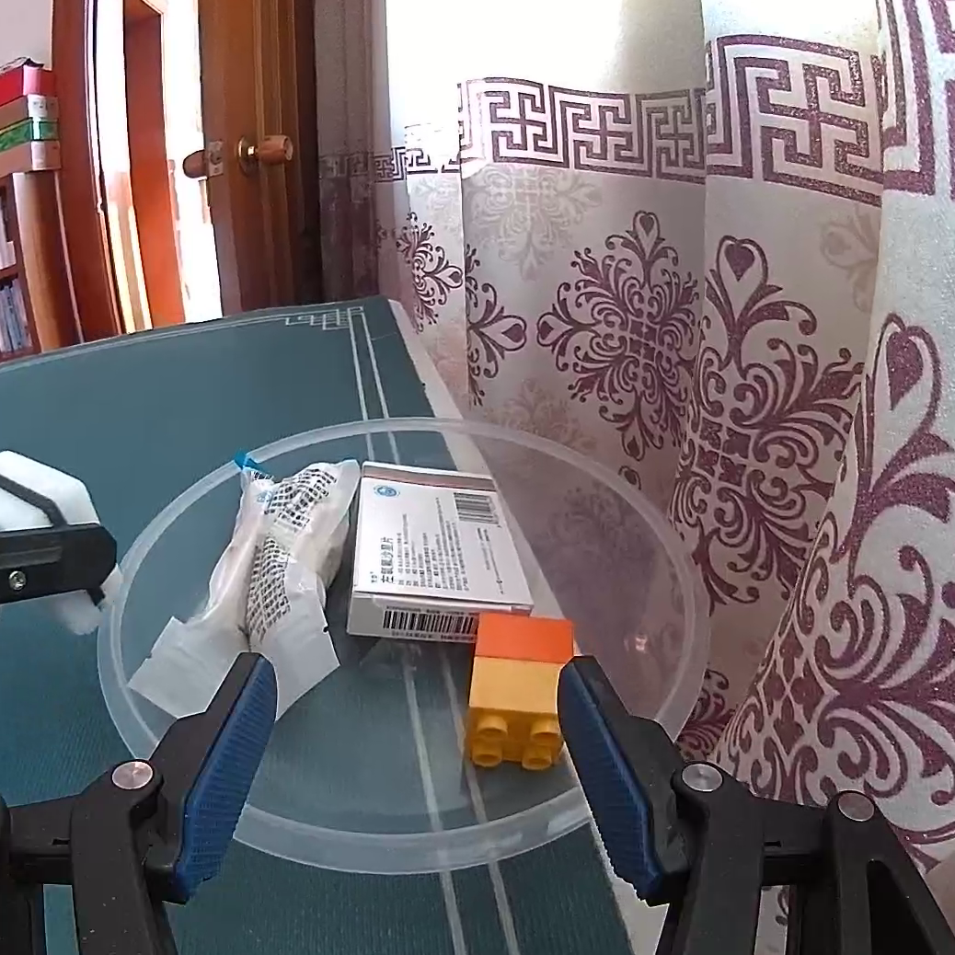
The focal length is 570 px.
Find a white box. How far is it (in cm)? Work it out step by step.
Location: (435, 561)
Endpoints: (355, 547), (519, 561)
Size in the image = sqrt((519 - 355)^2 + (561 - 547)^2) = 165 px
True size ≈ 6.1 cm
Depth = focal length * true size / size in the image = 570 * 6.1 / 165 = 21.1 cm
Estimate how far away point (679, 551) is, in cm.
20.5
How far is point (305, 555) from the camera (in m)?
0.204
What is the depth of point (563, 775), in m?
0.166
